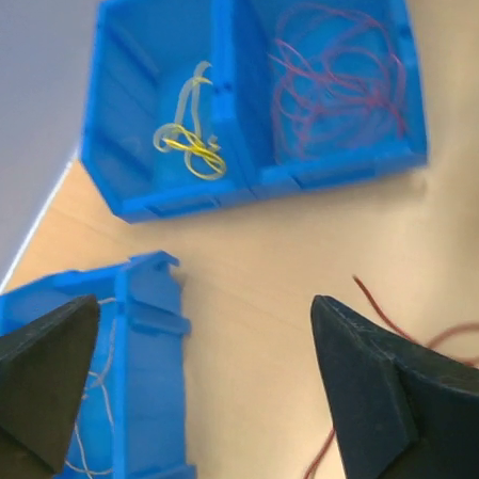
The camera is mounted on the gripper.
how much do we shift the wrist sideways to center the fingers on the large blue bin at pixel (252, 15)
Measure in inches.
1.6 inches right.
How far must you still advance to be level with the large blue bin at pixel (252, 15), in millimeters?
~388 millimeters.
